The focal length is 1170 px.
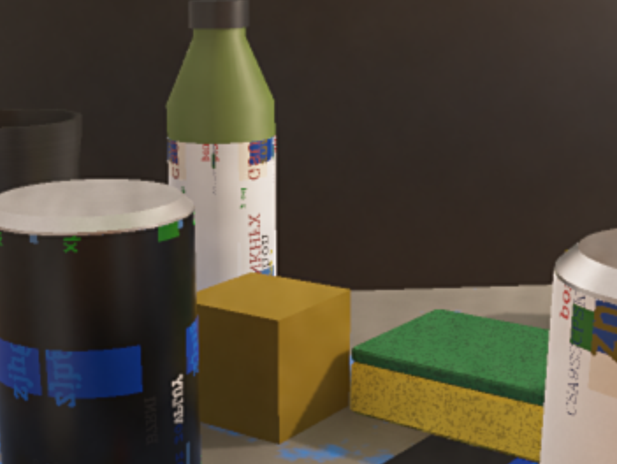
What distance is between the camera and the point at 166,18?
0.905 m

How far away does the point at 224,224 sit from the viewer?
0.594m

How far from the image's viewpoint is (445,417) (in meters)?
0.473

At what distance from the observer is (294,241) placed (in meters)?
0.956

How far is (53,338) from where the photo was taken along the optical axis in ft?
1.240

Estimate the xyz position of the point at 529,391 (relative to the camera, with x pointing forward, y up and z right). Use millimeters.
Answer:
(449, -60, 84)

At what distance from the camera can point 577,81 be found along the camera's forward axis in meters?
0.951

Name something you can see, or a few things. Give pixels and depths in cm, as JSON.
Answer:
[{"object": "bottle", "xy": [224, 145], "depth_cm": 58.5}]

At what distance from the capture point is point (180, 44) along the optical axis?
0.911 metres

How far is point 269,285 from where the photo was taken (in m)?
0.505
